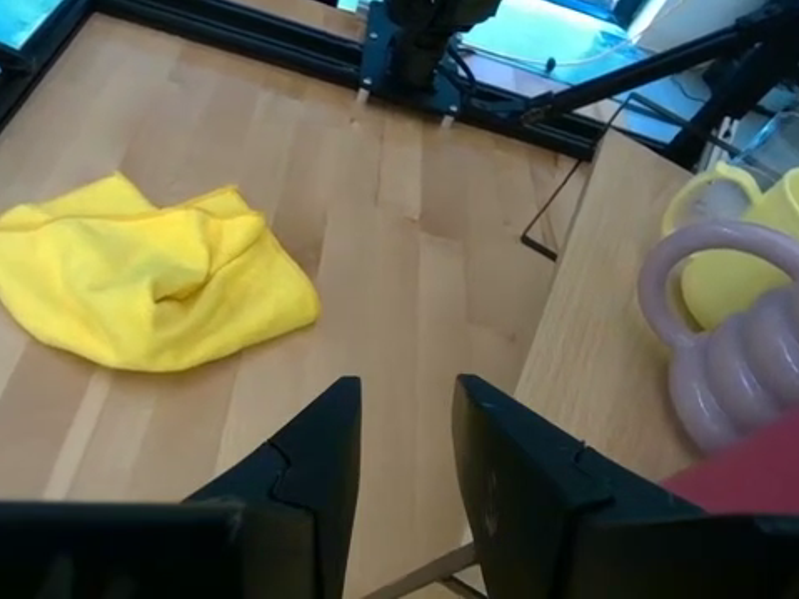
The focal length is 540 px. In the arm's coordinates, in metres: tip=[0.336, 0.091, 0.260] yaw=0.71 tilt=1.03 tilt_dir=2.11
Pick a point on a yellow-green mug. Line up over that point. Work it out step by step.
Yellow-green mug: pixel (741, 279)
Going straight down, the gripper lands: below the picture
Gap right in the picture ~ 0.218 m
Gap up in the picture ~ 0.133 m
Picture right, in the arm's axes = (cos(yaw), sin(yaw)) = (cos(0.71), sin(0.71)) = (0.758, 0.652)
Picture up, in the arm's axes = (-sin(yaw), cos(yaw)) = (-0.652, 0.758)
Move = gap right * picture right + gap up * picture up = 0.218 * (0.758, 0.652) + 0.133 * (-0.652, 0.758) = (0.079, 0.243) m
New position = tip + move = (0.336, 0.091) + (0.079, 0.243) = (0.415, 0.334) m
Distance to move = sqrt(0.079**2 + 0.243**2) = 0.256 m
Lined up before the move (within 0.02 m)? 0.256 >= 0.02, so no
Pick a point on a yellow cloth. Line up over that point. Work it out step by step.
Yellow cloth: pixel (147, 287)
Going straight down, the gripper lands: below the picture
Gap right in the picture ~ -0.097 m
Gap up in the picture ~ 0.170 m
Picture right, in the arm's axes = (cos(yaw), sin(yaw)) = (cos(0.71), sin(0.71)) = (0.758, 0.652)
Picture up, in the arm's axes = (-sin(yaw), cos(yaw)) = (-0.652, 0.758)
Move = gap right * picture right + gap up * picture up = -0.097 * (0.758, 0.652) + 0.170 * (-0.652, 0.758) = (-0.184, 0.066) m
New position = tip + move = (0.336, 0.091) + (-0.184, 0.066) = (0.152, 0.157) m
Distance to move = sqrt((-0.184)**2 + 0.066**2) = 0.195 m
Lined up before the move (within 0.02 m)? 0.195 >= 0.02, so no
